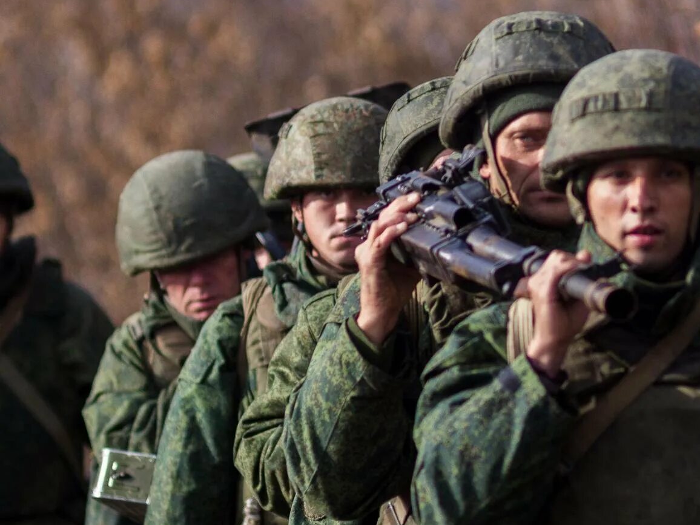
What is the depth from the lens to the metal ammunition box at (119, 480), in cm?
1546.9
